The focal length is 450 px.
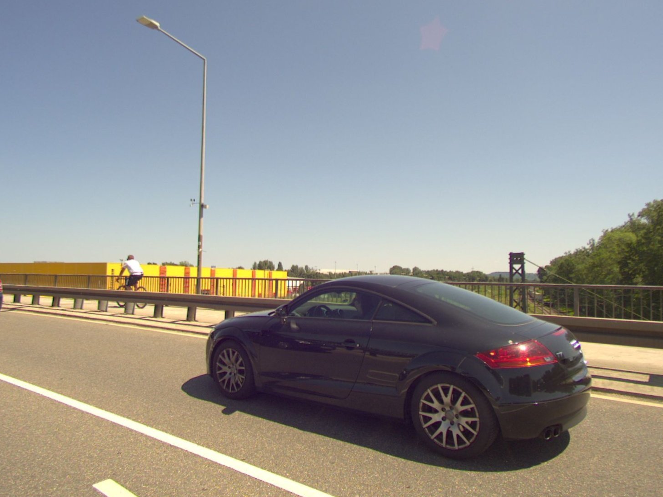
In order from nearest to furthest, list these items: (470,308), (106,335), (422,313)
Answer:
(470,308) < (422,313) < (106,335)

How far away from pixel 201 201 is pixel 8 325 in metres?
6.66

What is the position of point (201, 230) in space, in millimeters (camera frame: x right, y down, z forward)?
(-4437, -593, 15209)

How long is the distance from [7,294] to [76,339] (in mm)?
3052

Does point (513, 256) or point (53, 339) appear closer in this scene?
point (53, 339)

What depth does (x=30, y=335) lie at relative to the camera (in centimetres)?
929

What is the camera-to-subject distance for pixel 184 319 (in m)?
11.5

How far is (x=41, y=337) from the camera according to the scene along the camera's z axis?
9.01 metres

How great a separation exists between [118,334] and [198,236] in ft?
19.9

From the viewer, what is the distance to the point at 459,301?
353cm

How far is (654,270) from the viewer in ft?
249

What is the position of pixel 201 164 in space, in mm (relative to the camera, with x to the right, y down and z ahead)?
(-4468, -2794, 15331)

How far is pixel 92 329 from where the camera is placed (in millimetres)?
10233

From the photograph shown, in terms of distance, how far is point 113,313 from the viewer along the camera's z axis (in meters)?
13.0

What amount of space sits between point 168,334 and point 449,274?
23.3 ft

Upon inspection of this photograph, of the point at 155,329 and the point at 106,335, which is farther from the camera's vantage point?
the point at 155,329

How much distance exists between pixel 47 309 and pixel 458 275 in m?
14.3

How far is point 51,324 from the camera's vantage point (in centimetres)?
1104

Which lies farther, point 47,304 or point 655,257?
point 655,257

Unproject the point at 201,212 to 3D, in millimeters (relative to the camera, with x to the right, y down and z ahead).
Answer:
(-4449, -1200, 15238)

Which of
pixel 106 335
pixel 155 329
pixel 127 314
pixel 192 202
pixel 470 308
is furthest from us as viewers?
pixel 192 202

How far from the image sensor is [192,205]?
15.5 metres

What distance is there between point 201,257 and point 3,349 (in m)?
7.68
